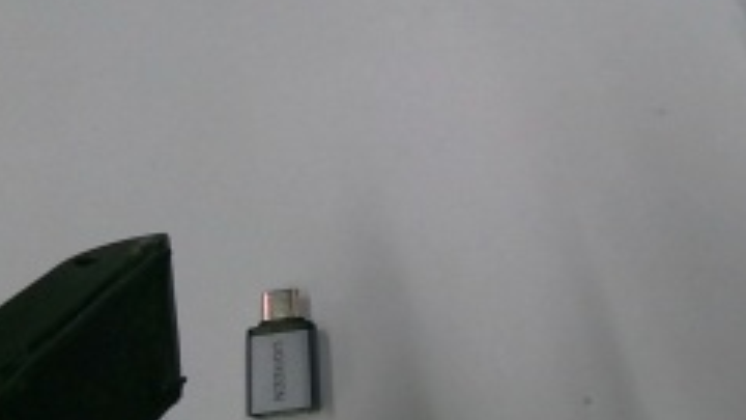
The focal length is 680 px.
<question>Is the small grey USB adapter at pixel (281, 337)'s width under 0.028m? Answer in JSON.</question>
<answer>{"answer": true}</answer>
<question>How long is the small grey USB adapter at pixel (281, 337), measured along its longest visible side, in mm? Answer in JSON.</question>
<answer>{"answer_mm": 26}</answer>
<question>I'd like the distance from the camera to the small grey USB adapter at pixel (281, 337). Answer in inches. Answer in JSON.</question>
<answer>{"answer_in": 5.6}</answer>
